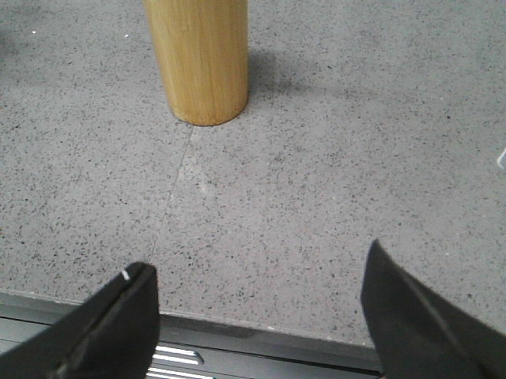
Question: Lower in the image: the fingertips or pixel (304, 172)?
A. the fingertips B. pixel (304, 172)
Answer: A. the fingertips

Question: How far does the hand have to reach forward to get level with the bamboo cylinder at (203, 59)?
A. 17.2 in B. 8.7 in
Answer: B. 8.7 in

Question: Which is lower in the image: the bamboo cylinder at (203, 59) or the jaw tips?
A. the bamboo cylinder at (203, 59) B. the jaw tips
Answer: B. the jaw tips

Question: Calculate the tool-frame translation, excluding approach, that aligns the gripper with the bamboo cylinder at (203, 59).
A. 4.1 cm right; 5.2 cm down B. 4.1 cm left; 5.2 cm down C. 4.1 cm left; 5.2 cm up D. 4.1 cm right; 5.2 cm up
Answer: C. 4.1 cm left; 5.2 cm up

